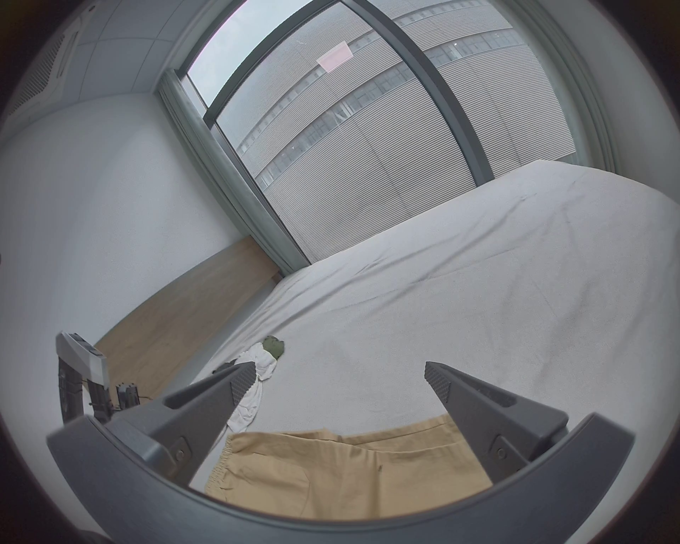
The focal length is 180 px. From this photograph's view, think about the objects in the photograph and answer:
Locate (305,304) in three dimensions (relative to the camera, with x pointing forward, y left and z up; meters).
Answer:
(0.764, 0.143, -0.132)

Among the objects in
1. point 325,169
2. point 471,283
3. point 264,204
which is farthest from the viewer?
point 264,204

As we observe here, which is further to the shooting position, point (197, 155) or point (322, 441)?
point (197, 155)

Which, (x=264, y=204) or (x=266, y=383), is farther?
(x=264, y=204)

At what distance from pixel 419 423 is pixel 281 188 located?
4.947ft

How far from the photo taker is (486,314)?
0.253 meters

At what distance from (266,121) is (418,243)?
137.7 cm

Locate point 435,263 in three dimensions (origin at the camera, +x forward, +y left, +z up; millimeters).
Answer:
(467, -263, 26)

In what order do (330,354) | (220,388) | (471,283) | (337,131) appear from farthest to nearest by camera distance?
(337,131) > (330,354) > (471,283) > (220,388)

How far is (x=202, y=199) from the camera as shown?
3.966 feet

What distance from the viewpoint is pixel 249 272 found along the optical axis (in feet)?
4.222

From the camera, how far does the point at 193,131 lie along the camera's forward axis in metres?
0.987

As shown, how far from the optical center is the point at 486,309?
0.261 m

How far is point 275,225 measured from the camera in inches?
52.32

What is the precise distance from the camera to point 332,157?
3.594ft

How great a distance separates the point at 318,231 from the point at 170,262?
105.2cm

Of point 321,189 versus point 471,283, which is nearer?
point 471,283

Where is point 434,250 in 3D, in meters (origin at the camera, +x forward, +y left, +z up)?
(0.523, -0.292, 0.067)

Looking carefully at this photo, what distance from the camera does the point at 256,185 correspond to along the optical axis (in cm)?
133.8

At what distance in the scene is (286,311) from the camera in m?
0.822

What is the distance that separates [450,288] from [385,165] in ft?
3.194

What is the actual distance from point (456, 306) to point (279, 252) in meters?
1.319

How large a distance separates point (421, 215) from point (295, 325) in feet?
2.645
